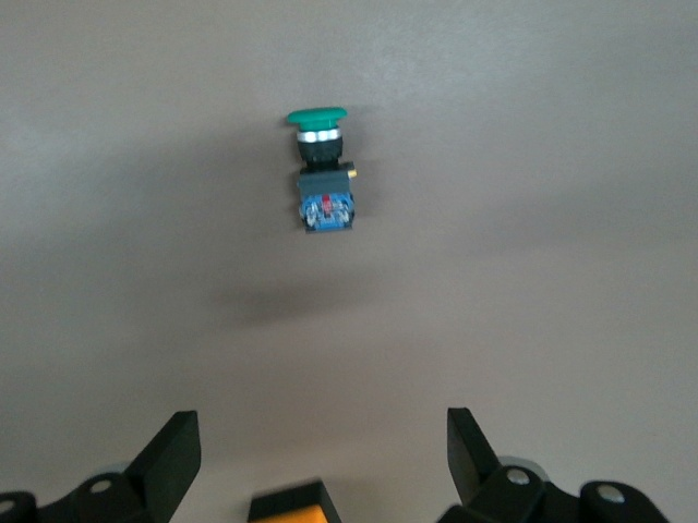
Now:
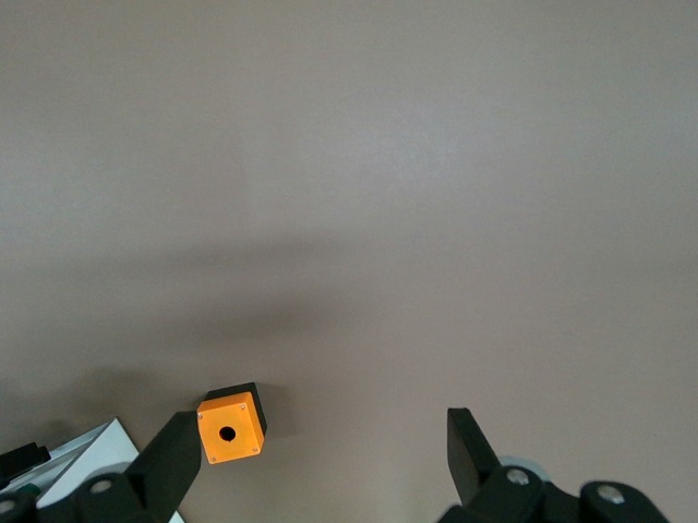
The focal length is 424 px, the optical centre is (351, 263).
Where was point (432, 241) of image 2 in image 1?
[614, 243]
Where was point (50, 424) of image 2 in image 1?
out of view
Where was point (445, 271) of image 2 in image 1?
[632, 293]
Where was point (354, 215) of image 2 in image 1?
[473, 211]
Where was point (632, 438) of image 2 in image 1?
out of view
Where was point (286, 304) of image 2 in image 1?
[357, 369]
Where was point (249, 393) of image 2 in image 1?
[317, 506]
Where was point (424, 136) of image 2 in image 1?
[616, 40]
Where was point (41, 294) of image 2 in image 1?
out of view
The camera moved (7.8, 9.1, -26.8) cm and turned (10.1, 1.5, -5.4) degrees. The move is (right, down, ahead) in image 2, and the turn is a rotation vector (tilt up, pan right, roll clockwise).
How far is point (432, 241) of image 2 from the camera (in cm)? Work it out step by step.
Same point in image 1: (614, 243)
Lens distortion: small
With the camera's turn undone = (614, 243) rotated by (-10.1, -1.5, 5.4) degrees = (599, 342)
Disparity in x = 599 - 432 = 167 px
Pixels from centre = 599 - 351 = 248 px
Depth = (focal length * move right - pixels from centre * move ahead) / disparity = (424 * 7.8 - 248 * (-26.8)) / 167 = (3307.2 - (-6646.4)) / 167 = 9953.6 / 167 = 59.6 cm
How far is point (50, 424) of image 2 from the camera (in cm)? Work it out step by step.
Same point in image 1: out of view, so can't triangulate
Estimated depth: about 62.3 cm
